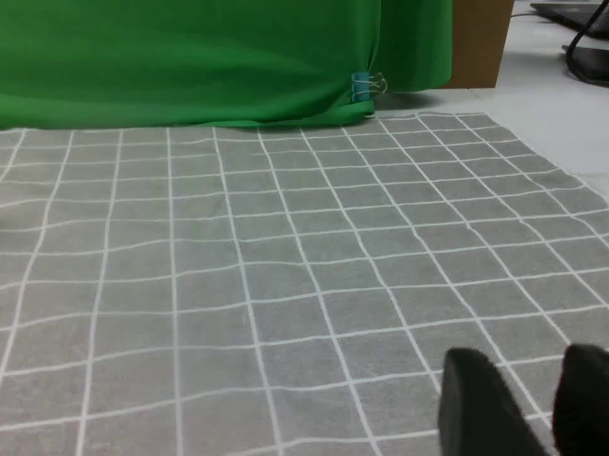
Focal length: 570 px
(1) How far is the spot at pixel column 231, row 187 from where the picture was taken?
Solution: 460 millimeters
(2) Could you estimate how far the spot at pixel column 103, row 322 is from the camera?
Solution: 321 millimeters
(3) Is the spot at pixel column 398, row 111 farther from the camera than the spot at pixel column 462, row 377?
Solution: Yep
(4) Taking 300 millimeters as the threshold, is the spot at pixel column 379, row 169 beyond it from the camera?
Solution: Yep
